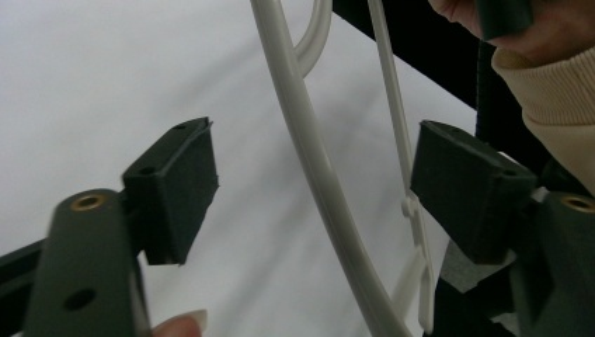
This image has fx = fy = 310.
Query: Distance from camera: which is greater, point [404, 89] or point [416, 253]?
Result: point [404, 89]
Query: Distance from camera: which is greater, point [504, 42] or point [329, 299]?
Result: point [329, 299]
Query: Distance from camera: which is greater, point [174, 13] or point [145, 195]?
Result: point [174, 13]
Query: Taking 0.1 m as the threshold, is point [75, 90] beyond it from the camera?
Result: Yes.
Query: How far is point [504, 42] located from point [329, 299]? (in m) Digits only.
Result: 0.204
